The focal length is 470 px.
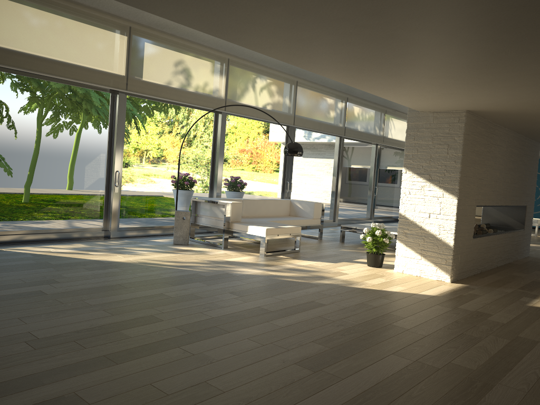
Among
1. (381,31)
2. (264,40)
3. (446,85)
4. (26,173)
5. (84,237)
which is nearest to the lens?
(381,31)

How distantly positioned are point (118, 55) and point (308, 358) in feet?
16.9

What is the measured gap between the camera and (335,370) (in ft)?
8.62

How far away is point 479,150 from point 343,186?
18.3 ft

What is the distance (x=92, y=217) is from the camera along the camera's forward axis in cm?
654

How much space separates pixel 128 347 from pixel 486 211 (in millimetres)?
7075

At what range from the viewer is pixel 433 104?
503cm

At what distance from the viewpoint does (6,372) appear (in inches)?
91.1

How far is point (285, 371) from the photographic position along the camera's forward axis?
256 cm

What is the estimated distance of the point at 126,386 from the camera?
2.26 metres

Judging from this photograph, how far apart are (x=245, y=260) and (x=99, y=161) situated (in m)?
2.56

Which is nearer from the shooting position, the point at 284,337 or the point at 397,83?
the point at 284,337

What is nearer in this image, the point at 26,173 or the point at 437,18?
the point at 437,18

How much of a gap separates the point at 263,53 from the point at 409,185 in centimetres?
295

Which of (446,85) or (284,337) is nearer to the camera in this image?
(284,337)

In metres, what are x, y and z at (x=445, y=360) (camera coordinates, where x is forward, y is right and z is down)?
(2.91, 1.09, 1.02)

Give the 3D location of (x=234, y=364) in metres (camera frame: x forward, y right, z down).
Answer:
(2.61, -0.20, 0.94)

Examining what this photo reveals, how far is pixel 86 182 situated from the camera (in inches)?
253

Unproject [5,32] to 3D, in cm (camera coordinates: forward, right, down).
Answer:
(529, -300, -185)

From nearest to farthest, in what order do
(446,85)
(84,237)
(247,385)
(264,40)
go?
1. (247,385)
2. (264,40)
3. (446,85)
4. (84,237)

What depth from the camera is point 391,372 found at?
266 cm

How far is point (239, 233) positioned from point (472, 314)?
328cm

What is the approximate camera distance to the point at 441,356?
2.97m
